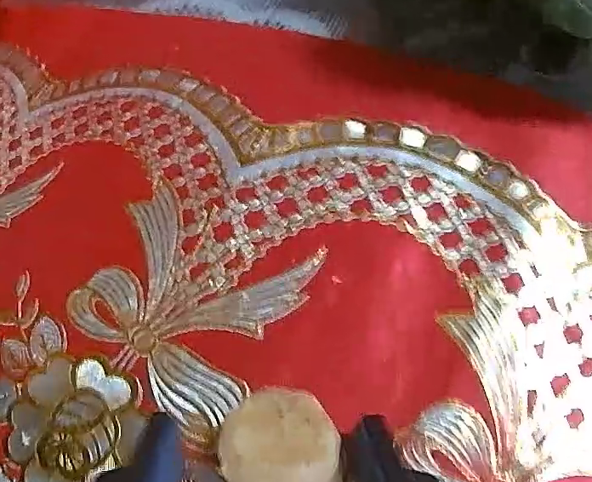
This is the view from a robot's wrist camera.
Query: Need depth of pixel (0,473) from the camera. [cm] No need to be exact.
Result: 13 centimetres
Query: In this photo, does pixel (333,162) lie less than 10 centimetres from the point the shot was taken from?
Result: no
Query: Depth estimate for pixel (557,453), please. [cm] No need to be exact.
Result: 12 centimetres
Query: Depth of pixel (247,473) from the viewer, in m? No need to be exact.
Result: 0.11 metres
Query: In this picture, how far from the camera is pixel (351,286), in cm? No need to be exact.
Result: 15 centimetres
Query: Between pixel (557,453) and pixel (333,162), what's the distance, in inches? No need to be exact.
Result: 4 inches
